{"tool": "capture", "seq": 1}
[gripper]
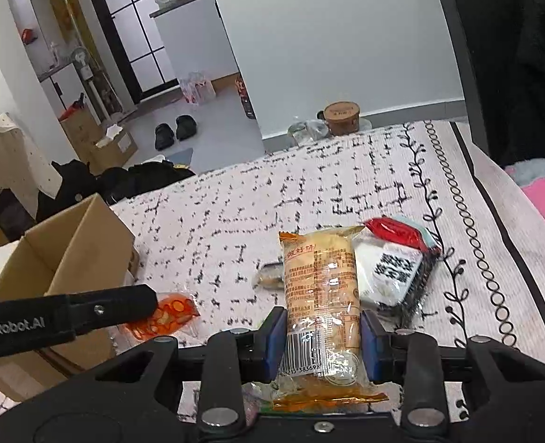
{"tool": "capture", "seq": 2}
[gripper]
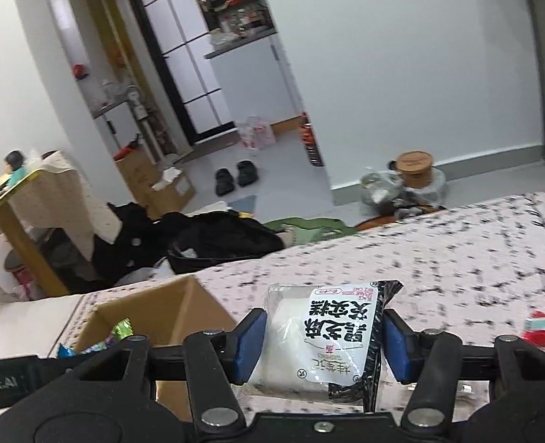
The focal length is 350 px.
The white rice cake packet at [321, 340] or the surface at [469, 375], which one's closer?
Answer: surface at [469, 375]
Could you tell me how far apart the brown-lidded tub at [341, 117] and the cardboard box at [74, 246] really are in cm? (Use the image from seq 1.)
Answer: 109.9
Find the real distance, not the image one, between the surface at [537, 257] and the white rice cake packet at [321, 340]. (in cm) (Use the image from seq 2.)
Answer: 27.6
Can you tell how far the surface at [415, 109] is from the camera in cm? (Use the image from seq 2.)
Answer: 119.0
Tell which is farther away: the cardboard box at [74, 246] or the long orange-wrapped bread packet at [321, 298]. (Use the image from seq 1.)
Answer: cardboard box
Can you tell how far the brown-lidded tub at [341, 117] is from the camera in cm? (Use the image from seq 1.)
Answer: 122.6
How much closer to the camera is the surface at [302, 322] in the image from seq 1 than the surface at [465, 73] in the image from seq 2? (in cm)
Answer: 92.3
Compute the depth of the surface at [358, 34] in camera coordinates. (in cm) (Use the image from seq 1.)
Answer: 116.1
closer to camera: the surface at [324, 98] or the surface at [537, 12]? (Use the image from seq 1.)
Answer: surface at [537, 12]
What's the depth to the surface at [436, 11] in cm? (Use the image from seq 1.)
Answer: 104.4
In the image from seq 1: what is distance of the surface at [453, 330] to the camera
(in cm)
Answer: 20.5
